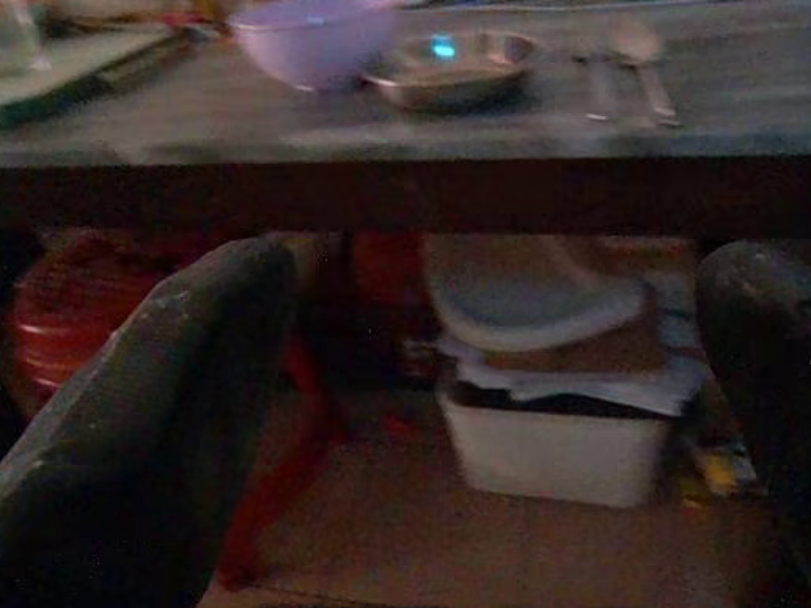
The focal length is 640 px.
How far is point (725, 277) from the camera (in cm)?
9.3
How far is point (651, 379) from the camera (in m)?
0.830
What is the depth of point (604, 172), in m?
0.420
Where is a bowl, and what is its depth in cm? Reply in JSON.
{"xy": [313, 41], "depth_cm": 49.2}
